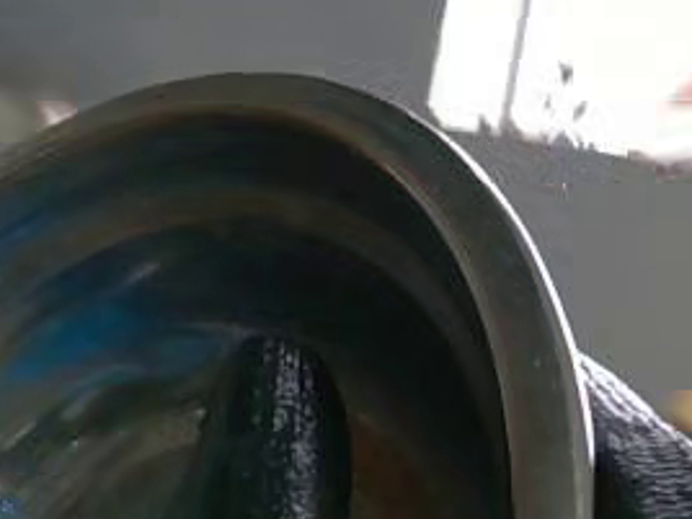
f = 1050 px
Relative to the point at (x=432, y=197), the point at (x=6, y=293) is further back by 56 millimetres.
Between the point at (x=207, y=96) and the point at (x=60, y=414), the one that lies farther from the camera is the point at (x=60, y=414).
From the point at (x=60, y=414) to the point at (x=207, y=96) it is 56 millimetres.
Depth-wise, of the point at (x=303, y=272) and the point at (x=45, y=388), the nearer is the point at (x=303, y=272).
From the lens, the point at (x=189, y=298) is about 145 millimetres away.
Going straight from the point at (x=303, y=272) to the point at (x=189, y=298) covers 23 millimetres.
